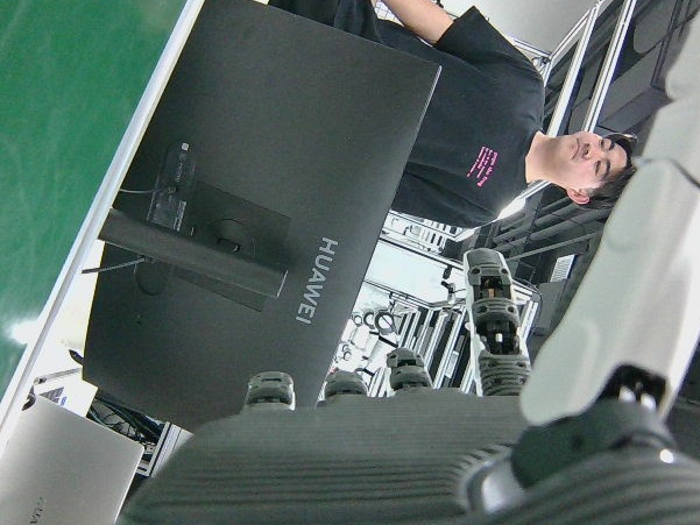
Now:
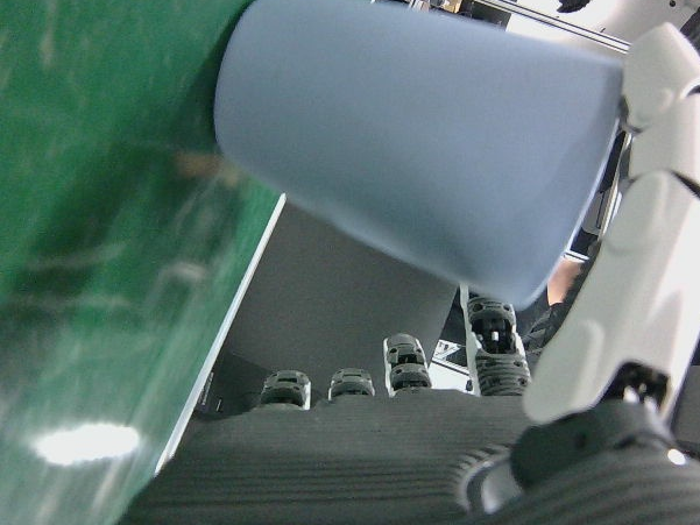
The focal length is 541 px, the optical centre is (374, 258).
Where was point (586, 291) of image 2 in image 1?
on the gripper
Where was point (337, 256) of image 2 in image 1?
[305, 80]
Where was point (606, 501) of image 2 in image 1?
on the gripper
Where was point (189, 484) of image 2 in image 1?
on the gripper
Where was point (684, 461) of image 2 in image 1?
on the gripper
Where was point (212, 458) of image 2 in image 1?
on the gripper
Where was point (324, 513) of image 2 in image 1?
on the gripper
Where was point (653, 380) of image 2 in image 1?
on the gripper
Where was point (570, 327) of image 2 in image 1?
on the gripper
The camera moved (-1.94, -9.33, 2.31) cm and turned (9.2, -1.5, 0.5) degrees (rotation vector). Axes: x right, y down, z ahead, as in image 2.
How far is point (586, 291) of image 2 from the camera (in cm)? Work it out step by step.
Same point in image 1: it moves with the camera, so can't triangulate
Depth ≈ 8.3 cm
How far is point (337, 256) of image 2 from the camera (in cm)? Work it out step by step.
Same point in image 1: (305, 80)
Lens distortion: small
Corrected for the turn = (305, 80) rotated by (-9.2, 1.5, -0.5) degrees = (321, 173)
Shift in y = 173 − 256 = -83 px
Pixels from centre = 173 − 258 = -85 px
Depth = (focal length × move down − pixels from centre × move ahead) ÷ shift = (541 × (-9.33) − (-85) × 2.31) ÷ (-83) = (-5047.53 − (-196.35)) ÷ (-83) = -4851.18 ÷ (-83) = 58.4 cm
